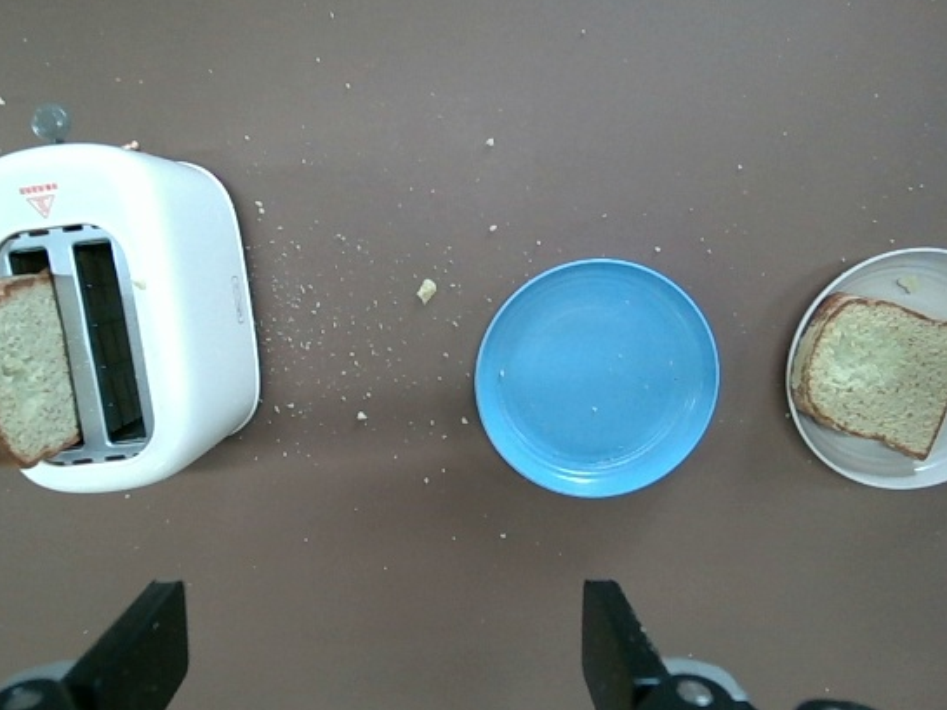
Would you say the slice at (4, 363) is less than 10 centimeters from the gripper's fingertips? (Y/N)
N.
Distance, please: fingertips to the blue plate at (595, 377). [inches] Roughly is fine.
17 inches.
